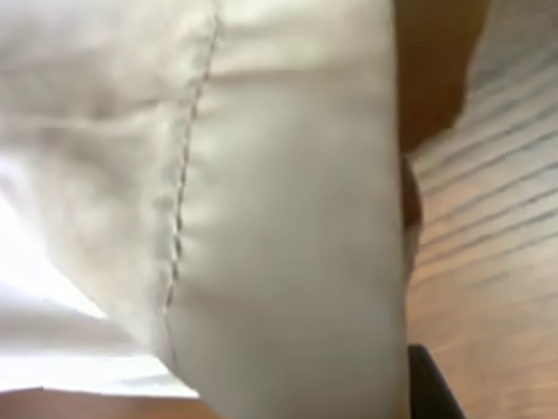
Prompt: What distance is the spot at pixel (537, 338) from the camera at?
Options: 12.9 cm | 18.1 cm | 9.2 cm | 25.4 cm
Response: 25.4 cm

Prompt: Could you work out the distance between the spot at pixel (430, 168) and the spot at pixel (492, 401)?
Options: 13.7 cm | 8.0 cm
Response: 13.7 cm

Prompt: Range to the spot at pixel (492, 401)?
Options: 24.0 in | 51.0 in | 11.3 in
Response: 11.3 in

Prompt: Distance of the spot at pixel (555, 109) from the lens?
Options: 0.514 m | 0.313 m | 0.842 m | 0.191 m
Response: 0.191 m

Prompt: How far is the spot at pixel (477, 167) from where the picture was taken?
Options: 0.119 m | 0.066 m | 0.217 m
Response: 0.217 m

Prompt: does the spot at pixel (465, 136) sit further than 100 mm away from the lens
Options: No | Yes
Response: Yes

